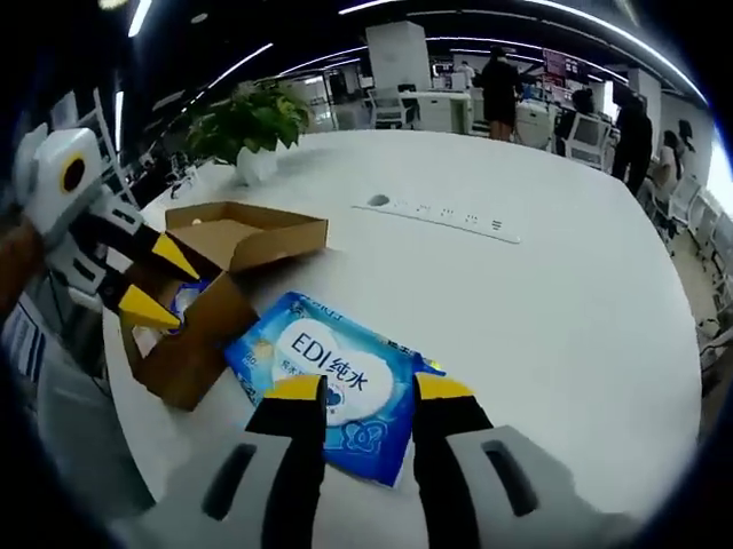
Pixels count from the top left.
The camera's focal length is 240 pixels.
**Question:** Distance of the point at (552, 229) from the lens?
A) 8.1 cm
B) 60.2 cm
C) 15.8 cm
D) 30.9 cm
**Answer:** D

**Question:** What's the distance to the point at (431, 284) from the camera position?
A) 27.4 cm
B) 12.8 cm
C) 18.7 cm
**Answer:** A

**Question:** Tell me the distance between the camera and the point at (513, 447).
A) 8.8 cm
B) 4.2 cm
C) 6.1 cm
**Answer:** B

